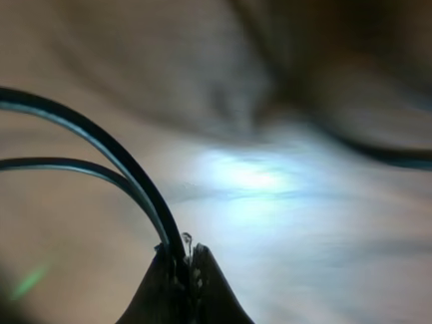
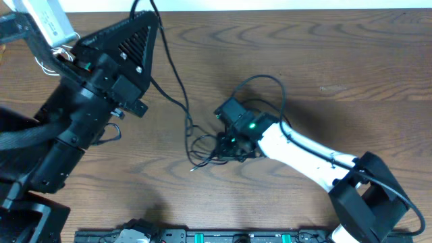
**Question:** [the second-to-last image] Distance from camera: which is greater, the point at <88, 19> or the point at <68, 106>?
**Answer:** the point at <68, 106>

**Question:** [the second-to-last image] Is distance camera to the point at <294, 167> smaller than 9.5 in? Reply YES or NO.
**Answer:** YES

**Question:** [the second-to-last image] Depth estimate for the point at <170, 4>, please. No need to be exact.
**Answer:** about 5 in

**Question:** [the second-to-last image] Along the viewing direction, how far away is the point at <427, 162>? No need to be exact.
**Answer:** about 5 in

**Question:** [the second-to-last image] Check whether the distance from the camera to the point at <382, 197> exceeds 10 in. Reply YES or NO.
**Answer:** NO

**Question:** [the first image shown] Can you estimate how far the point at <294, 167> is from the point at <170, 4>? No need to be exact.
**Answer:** about 3 in

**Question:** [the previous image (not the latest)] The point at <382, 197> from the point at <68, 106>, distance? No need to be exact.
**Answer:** about 5 in

